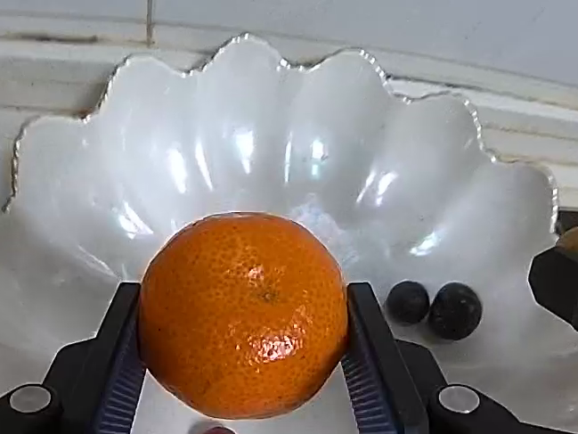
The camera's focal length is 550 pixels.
Do you know how wide the mandarin at pixel (241, 297) is?
A) 57mm B) 40mm
Answer: B
nearer the camera? the dark berry at pixel (454, 316) or the mandarin at pixel (241, 297)
A) the mandarin B) the dark berry
Answer: A
